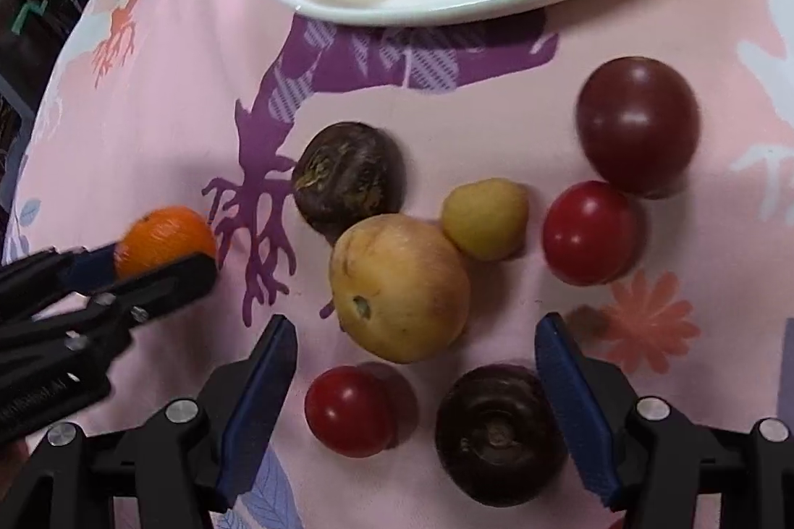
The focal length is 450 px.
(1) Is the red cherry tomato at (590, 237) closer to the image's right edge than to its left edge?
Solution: yes
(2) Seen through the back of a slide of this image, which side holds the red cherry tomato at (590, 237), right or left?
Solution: left
